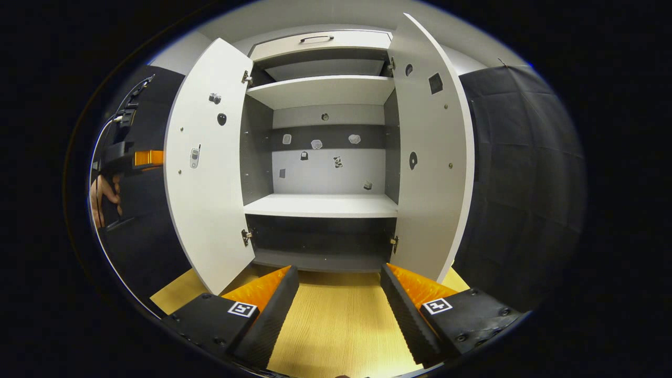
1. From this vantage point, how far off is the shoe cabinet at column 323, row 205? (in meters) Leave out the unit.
0.543
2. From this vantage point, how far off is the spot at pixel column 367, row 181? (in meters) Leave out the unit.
0.734
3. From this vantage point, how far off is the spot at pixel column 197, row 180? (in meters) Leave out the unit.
0.300
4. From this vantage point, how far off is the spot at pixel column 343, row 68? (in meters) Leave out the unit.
0.527
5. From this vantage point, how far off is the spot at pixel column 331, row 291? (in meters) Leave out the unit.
0.509
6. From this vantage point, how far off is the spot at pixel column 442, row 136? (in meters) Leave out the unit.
0.209
